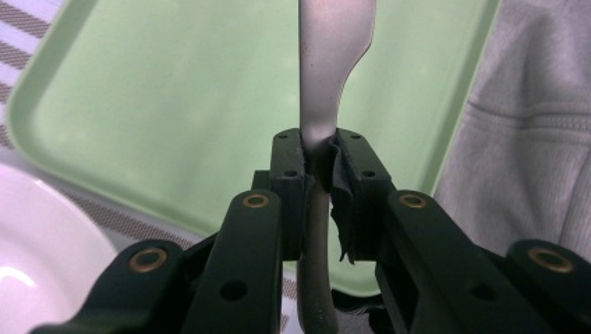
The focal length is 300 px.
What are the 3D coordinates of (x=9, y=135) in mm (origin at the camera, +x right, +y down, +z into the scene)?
(-161, -18, 168)

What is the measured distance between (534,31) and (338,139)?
0.926 ft

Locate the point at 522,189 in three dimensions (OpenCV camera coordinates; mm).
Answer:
(183, 18, 243)

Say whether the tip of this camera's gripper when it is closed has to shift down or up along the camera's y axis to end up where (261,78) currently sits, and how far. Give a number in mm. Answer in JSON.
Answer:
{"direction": "up", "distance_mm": 57}

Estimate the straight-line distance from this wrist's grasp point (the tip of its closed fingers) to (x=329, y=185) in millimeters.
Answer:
14

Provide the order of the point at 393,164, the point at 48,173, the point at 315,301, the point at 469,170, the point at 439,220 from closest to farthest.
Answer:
the point at 439,220
the point at 315,301
the point at 48,173
the point at 393,164
the point at 469,170

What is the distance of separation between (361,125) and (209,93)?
0.110 metres

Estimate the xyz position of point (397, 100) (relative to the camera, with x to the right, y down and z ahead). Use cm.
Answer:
(7.8, -5.1, 23.2)

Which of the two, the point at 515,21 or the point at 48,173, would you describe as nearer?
the point at 48,173

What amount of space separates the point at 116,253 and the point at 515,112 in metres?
0.320

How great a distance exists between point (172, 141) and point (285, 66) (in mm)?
93

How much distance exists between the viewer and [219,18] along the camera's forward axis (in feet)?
0.680

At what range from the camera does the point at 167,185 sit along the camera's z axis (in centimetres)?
19.4

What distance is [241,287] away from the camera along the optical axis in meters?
0.052

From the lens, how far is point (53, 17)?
178mm

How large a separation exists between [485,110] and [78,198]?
32.4 centimetres

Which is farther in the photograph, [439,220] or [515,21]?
[515,21]

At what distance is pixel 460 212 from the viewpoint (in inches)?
10.52

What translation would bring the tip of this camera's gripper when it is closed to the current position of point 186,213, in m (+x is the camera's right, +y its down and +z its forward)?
(-0.075, 0.035, 0.087)

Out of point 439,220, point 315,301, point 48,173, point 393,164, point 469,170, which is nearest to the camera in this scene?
point 439,220

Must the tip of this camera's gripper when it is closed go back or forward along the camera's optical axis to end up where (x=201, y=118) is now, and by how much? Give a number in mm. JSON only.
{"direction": "forward", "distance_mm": 93}

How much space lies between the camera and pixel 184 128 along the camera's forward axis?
7.82 inches

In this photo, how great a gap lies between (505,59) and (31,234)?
0.376 meters

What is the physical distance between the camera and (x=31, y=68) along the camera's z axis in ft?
0.570

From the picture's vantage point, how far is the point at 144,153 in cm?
19.2

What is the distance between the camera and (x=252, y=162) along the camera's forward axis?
206mm

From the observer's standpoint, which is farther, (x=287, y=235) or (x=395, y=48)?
(x=395, y=48)
